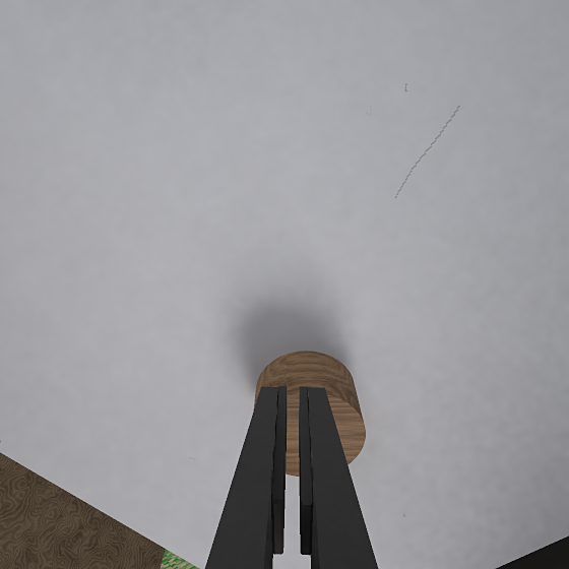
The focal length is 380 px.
Prompt: Tell me: the surface at <556, 364> or the cylinder located at <338, 394>, which is nearer the camera?
Response: the cylinder located at <338, 394>

Prompt: Checking: how far is the surface at <324, 216> from the cylinder located at <338, 394>, in cm? Round it.
Response: about 8 cm

Prompt: Which is the far one, the surface at <127, 500> or the surface at <324, 216>?
Response: the surface at <127, 500>

Prompt: i need the depth for the surface at <59, 502>
Answer in cm. Round it.
Response: about 56 cm

